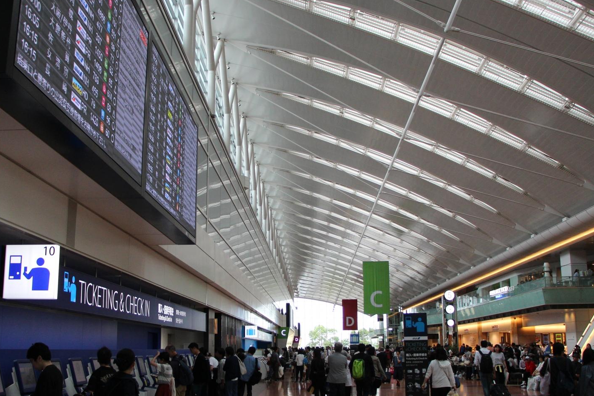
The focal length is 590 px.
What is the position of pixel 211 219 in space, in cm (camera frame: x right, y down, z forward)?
(-251, 63, 1717)

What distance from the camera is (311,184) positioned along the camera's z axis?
35.3 metres

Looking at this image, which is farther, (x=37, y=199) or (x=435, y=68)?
(x=435, y=68)

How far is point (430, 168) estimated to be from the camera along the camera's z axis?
26.4 meters

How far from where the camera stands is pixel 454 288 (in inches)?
2080

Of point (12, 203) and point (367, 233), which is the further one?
point (367, 233)

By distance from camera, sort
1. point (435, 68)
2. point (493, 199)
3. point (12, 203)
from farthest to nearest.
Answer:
point (493, 199)
point (435, 68)
point (12, 203)

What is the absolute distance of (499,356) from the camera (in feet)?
54.8

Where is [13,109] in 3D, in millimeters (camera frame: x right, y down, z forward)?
(-2192, -680, 4532)

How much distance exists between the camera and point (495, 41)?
598 inches

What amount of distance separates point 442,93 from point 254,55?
6546 mm

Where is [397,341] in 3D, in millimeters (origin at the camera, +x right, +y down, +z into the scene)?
(8963, 12910, 52796)

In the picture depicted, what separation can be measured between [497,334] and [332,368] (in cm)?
3707

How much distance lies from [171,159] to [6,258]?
2912 mm

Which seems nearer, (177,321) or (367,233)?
(177,321)

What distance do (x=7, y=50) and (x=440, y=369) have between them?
29.5 ft

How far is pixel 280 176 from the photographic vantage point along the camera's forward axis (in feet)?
118

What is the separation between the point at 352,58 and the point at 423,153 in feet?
28.5

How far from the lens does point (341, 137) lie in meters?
25.0

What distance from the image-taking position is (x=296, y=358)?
1086 inches

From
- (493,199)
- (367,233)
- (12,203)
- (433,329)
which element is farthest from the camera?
(433,329)

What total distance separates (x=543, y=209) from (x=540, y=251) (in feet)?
23.3

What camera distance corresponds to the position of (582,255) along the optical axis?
33536 millimetres
